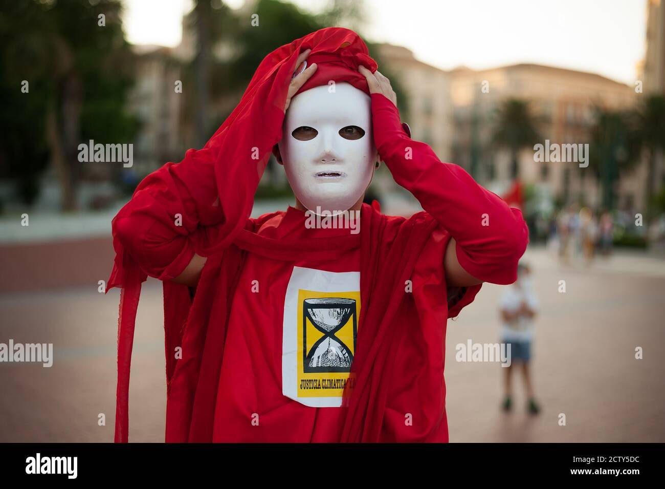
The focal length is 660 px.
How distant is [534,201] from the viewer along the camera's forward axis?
3931 centimetres

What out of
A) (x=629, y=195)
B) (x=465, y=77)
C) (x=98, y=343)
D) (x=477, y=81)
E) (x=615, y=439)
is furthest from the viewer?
(x=629, y=195)

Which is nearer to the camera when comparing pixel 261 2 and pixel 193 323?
pixel 193 323

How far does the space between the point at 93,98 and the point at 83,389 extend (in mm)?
32888

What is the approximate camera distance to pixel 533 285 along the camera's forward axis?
604 inches

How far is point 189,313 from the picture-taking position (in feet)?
7.89

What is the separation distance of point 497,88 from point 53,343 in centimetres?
5754

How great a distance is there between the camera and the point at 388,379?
218 centimetres

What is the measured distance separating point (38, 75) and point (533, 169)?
2193 inches

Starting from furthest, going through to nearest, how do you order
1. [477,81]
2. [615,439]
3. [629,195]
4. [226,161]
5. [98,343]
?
[629,195]
[477,81]
[98,343]
[615,439]
[226,161]

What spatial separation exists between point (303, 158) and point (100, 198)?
26804 millimetres

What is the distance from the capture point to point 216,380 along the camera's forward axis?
2.29m

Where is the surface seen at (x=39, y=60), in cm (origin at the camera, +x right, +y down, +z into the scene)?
(-928, -583, 2100)

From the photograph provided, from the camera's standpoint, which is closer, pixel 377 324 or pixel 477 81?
pixel 377 324

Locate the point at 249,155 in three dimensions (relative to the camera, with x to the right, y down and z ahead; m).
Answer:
(-0.27, -0.28, 2.13)

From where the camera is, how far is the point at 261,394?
2.23m

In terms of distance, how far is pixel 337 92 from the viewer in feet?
7.51

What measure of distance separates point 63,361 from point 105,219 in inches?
558

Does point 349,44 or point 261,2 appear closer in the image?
point 349,44

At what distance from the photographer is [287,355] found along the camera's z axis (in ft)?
7.41

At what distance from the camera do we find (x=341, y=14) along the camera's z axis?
26.0 metres

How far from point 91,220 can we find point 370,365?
65.9ft

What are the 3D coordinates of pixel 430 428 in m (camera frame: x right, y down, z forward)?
(0.32, 0.59, 2.12)
